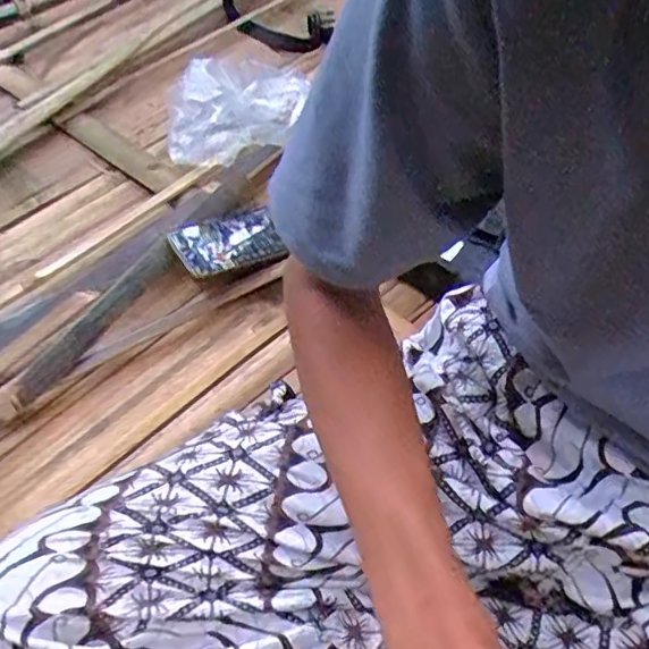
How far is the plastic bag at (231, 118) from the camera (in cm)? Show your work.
Opposite edges: (168, 102), (304, 102)
Physical span ≈ 17.1 cm
Span in the image = 304 - 168 = 136 px
Focal length ≈ 660 px
Distance = focal length * physical span / span in the image = 660 * 17.1 / 136 = 83.0 cm
